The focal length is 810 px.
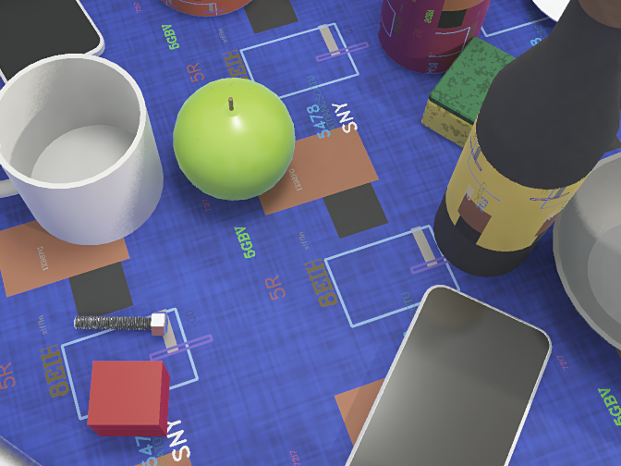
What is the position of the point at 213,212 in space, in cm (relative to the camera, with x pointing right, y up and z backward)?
(-6.0, 1.3, -50.0)

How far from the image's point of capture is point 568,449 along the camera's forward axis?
1.478 ft

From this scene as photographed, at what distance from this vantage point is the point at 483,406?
17.70 inches

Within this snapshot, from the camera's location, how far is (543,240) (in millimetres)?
501

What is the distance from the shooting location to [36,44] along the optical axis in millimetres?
536

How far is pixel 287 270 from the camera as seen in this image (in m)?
0.486

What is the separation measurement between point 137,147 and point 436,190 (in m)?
0.190

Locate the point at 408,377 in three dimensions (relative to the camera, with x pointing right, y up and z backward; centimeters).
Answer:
(5.5, -8.0, -45.4)

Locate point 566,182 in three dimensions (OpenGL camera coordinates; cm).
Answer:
(11.8, 2.3, -38.1)

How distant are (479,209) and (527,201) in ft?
0.107

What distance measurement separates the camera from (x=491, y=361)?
46.0 centimetres

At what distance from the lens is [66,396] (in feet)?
1.477

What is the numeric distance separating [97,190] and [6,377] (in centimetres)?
12.3

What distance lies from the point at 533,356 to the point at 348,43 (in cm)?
24.0

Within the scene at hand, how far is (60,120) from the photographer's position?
0.500m

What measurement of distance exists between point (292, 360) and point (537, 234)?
0.497 feet

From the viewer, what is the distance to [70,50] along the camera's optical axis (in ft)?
1.754

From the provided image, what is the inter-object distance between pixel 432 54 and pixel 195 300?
0.710ft
